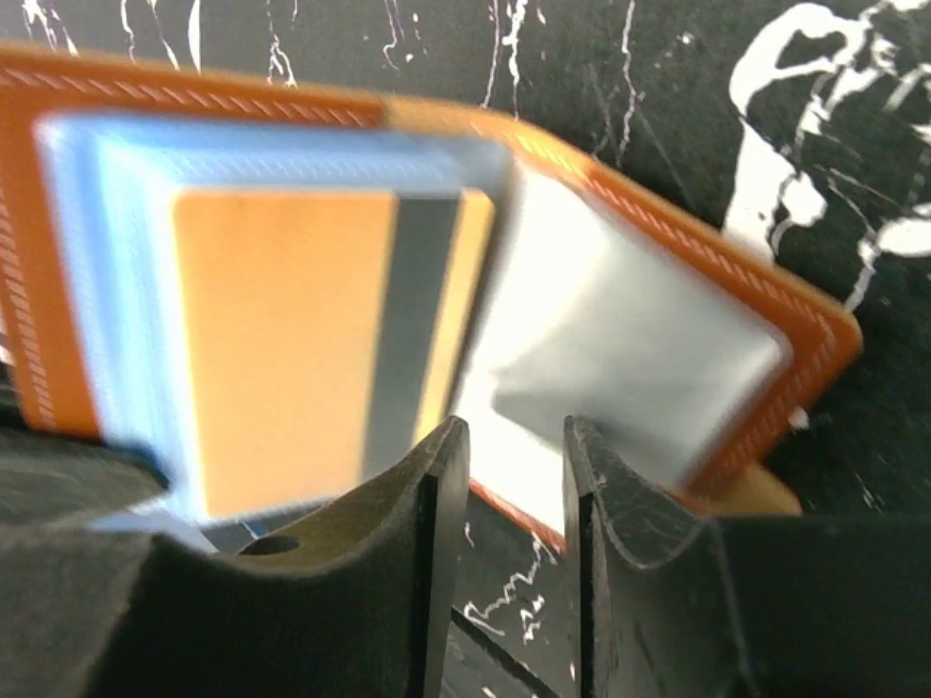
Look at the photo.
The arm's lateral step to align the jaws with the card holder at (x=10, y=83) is 0.064 m to the left.
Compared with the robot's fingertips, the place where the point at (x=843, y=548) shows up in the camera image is lower.
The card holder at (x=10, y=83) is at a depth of 0.084 m.
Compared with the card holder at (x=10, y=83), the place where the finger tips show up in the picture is lower.
